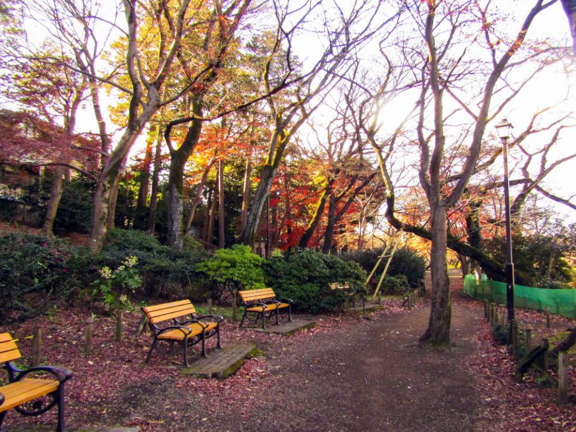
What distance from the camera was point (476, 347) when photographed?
362 inches

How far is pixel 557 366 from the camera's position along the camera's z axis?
6324 mm

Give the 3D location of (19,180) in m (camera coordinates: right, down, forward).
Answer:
(-12.75, -1.69, 20.35)

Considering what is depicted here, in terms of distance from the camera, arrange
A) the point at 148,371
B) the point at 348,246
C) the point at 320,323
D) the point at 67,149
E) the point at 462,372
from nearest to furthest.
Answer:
the point at 148,371
the point at 462,372
the point at 320,323
the point at 67,149
the point at 348,246

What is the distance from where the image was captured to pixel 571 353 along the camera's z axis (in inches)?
299

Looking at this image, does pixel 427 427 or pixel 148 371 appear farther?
pixel 148 371

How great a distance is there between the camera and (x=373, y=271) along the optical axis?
58.4 ft

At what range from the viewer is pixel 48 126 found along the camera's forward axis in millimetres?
16106

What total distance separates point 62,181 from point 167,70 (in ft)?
41.7

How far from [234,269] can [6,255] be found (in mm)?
6353

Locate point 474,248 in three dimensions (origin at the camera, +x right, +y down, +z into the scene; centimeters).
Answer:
(871, 154, 1986)

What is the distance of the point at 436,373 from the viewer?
6993 millimetres

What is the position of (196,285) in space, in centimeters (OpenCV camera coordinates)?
(-260, 198, 1212)

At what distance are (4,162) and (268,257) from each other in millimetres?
9129

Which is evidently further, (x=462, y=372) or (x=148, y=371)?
(x=462, y=372)

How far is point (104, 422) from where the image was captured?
435cm

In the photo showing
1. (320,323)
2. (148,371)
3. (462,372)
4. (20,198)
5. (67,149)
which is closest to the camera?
(148,371)

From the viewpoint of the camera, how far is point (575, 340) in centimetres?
630

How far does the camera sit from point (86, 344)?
21.0ft

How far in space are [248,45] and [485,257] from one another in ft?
47.6

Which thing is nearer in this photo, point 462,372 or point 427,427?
point 427,427

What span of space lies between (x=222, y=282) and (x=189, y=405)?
6916 millimetres

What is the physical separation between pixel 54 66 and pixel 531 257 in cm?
2106
